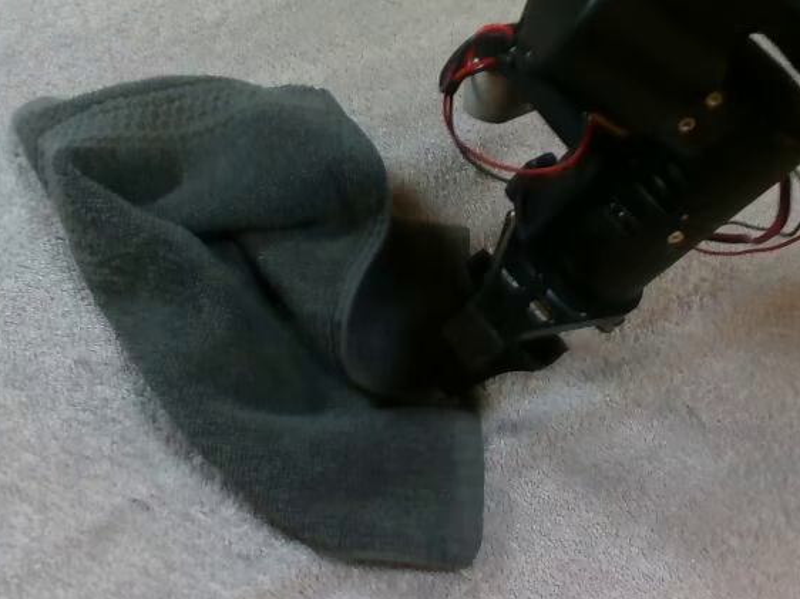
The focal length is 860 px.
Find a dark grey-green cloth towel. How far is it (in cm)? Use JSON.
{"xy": [249, 265], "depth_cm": 37.1}
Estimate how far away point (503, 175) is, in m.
0.456
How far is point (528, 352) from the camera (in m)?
0.351
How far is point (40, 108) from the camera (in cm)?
39.1
